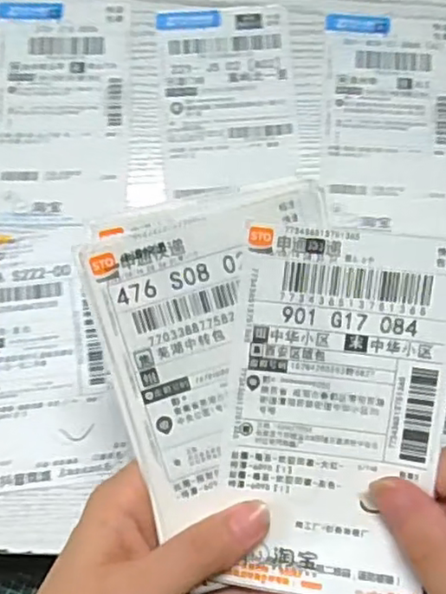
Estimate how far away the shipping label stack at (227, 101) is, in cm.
35.6
